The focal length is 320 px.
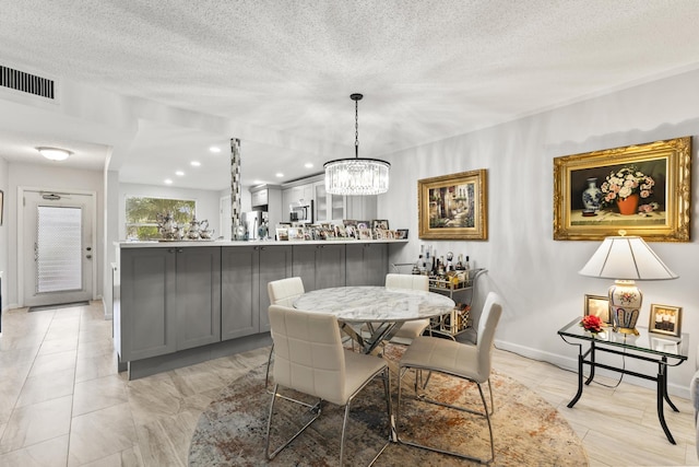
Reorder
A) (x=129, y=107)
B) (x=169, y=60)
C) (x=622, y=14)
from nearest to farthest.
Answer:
(x=622, y=14) < (x=169, y=60) < (x=129, y=107)

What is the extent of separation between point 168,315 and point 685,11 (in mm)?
4088

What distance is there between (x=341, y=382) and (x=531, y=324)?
248 cm

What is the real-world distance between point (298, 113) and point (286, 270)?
166 centimetres

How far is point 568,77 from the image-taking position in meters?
2.53

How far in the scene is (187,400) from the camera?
2.35 meters

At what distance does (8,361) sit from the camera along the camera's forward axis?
3.00m

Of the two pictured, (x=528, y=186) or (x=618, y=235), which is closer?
(x=618, y=235)

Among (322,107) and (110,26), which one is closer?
(110,26)

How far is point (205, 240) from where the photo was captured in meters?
3.09

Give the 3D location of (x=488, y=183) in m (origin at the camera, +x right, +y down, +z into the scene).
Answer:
(1.52, -0.55, 3.55)

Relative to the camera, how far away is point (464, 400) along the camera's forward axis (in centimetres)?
234

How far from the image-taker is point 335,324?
4.93 feet

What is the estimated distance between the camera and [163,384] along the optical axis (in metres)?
2.62

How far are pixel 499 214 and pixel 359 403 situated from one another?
2372mm

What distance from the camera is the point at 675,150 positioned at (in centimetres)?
240

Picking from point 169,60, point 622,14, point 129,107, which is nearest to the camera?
point 622,14

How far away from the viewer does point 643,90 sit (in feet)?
8.44

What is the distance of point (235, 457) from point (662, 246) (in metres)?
3.30

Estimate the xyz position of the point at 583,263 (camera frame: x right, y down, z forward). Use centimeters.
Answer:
(208, 26, 288)

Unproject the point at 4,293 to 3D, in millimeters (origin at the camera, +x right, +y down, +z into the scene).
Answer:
(-5185, 904, 4883)

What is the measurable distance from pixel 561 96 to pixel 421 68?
1440 mm

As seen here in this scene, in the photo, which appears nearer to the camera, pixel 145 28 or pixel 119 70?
pixel 145 28
